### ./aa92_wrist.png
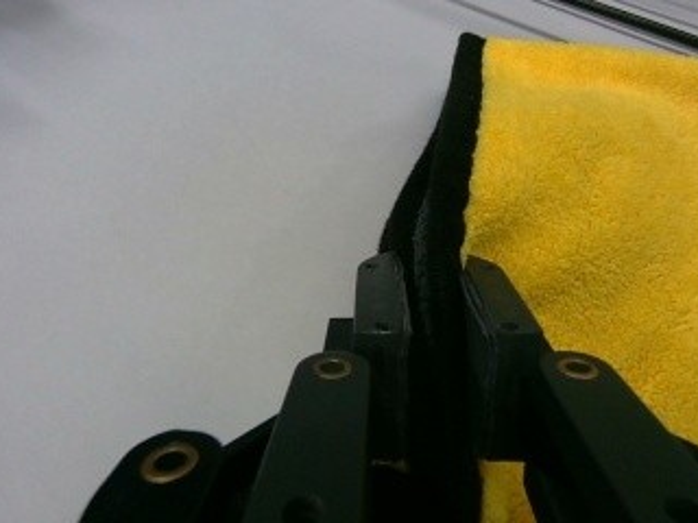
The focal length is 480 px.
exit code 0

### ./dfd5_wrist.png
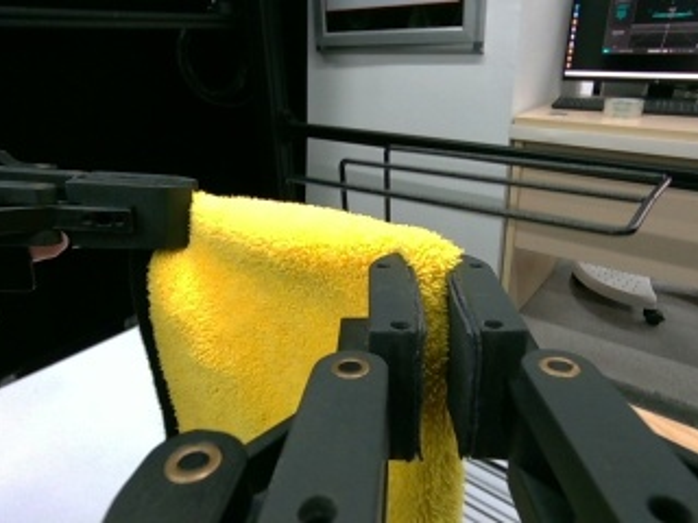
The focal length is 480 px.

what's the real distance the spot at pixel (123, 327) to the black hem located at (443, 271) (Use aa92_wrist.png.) approximately 13.5 cm
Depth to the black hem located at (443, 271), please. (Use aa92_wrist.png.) approximately 9.5 cm
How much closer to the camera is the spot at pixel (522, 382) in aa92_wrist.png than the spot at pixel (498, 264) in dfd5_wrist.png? 150.2 cm
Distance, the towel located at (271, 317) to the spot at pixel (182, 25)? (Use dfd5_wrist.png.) approximately 146.7 cm
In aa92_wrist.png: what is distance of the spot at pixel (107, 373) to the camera approximately 17.2 cm
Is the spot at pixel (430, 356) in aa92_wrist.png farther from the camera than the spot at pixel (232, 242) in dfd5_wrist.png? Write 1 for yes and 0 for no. 0
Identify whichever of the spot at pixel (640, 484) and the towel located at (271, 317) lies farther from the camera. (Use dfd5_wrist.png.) the towel located at (271, 317)
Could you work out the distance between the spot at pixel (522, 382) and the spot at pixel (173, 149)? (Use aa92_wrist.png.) approximately 19.4 cm
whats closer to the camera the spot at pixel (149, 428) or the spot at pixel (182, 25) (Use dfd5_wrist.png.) the spot at pixel (149, 428)
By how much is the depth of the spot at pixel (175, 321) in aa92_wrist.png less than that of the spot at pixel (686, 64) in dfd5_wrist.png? 119.4 cm
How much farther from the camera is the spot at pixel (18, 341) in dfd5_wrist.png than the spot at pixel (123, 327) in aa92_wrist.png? 135.1 cm
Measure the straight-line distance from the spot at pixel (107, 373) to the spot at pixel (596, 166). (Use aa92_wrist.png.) approximately 17.3 cm
